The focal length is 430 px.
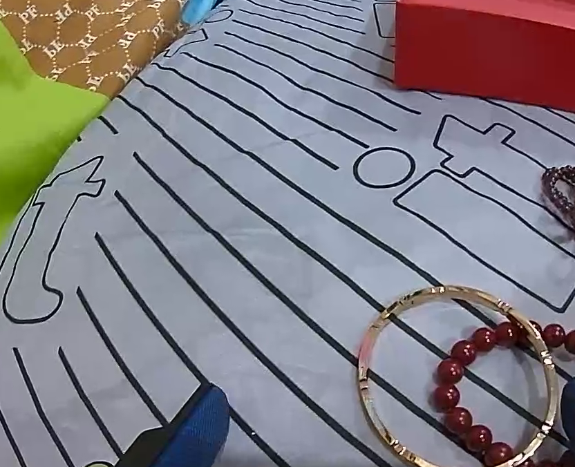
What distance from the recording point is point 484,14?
0.160 meters

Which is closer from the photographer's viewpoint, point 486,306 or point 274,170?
point 486,306

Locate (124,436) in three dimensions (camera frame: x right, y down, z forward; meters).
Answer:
(-0.055, 0.061, 0.116)

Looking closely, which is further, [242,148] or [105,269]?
[242,148]

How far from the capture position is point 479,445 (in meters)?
0.095

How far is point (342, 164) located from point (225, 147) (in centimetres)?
5.7

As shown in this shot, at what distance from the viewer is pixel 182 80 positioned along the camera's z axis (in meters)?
0.250

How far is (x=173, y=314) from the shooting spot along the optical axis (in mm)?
142

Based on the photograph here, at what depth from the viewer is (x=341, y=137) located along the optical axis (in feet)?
0.624

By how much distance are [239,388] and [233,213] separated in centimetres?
7.1

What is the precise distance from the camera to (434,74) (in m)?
0.194

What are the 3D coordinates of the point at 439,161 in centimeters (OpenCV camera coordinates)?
(6.4, -3.2, 17.2)

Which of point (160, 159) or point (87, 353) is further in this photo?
point (160, 159)

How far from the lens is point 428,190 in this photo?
6.35 inches

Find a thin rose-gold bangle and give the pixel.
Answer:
[457, 381]

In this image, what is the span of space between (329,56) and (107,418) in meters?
0.225

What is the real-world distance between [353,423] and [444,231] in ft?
0.251

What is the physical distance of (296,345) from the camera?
0.128m
